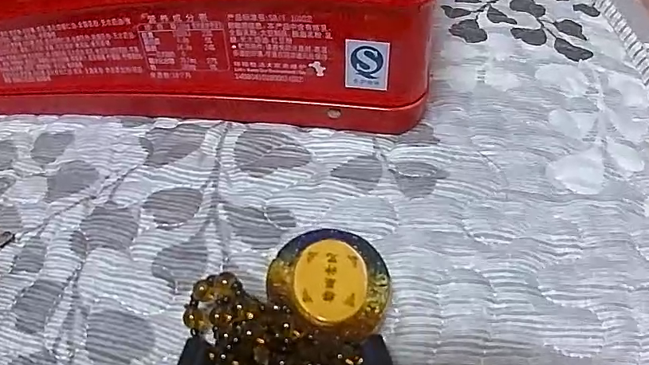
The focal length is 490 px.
**Question:** Hey, how wide's the yellow round pendant at (325, 275), in mm?
**Answer:** 32 mm.

**Question:** If I'm looking through this camera, how far away is the yellow round pendant at (325, 275), in mm?
**Answer:** 129 mm.

